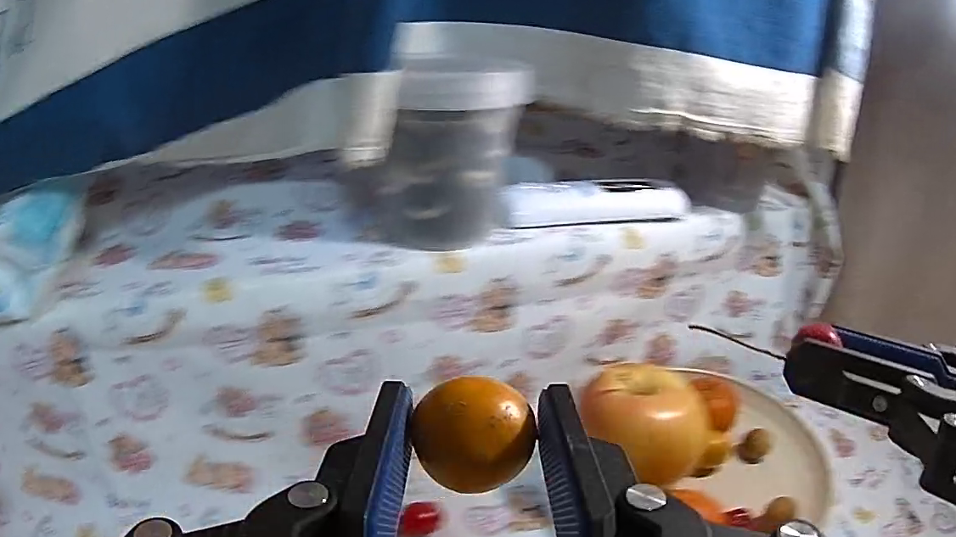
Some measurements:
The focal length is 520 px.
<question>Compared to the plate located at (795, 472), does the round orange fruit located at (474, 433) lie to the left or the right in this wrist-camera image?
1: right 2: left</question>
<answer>2: left</answer>
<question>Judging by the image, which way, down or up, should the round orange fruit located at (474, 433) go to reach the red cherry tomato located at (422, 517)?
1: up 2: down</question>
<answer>2: down</answer>
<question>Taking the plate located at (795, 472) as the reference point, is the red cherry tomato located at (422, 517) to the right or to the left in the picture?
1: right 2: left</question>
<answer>2: left</answer>
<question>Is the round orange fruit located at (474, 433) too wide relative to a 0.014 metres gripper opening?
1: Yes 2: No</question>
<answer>1: Yes</answer>
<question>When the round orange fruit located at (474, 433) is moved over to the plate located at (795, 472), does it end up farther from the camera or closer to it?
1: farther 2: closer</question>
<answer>1: farther</answer>
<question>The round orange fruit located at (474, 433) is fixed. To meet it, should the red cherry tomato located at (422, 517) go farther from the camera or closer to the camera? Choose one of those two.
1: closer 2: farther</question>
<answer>1: closer</answer>
